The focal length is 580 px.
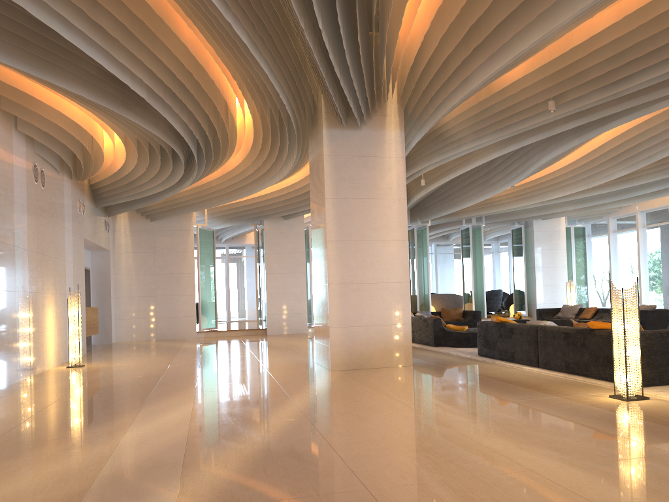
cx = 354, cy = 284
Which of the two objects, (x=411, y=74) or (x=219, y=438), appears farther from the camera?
(x=411, y=74)

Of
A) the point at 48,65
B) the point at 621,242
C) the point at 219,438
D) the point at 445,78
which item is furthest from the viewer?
the point at 621,242

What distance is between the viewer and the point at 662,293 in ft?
58.6

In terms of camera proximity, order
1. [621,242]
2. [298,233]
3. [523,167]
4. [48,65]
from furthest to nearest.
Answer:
[621,242]
[298,233]
[523,167]
[48,65]

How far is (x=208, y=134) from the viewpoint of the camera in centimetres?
911

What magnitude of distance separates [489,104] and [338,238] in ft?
9.97

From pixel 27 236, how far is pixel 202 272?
8835mm

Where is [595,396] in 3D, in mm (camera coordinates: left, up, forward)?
(-2354, -1093, 5660)

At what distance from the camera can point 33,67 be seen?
241 inches

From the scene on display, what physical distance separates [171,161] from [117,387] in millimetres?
5031

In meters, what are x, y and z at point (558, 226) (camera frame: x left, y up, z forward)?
(-7.12, 2.02, 20.19)

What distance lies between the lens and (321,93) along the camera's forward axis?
813 centimetres

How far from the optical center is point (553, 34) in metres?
5.95

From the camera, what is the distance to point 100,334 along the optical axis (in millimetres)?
16218

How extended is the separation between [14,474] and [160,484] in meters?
1.07

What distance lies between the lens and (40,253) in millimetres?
9608

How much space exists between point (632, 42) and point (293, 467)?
19.3ft

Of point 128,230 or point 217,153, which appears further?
point 128,230

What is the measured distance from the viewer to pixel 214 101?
812 cm

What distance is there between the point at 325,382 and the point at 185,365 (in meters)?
3.61

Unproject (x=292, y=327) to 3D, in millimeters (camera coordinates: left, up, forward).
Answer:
(1915, -1333, 17832)

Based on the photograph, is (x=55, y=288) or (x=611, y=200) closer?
(x=55, y=288)

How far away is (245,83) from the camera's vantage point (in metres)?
7.57
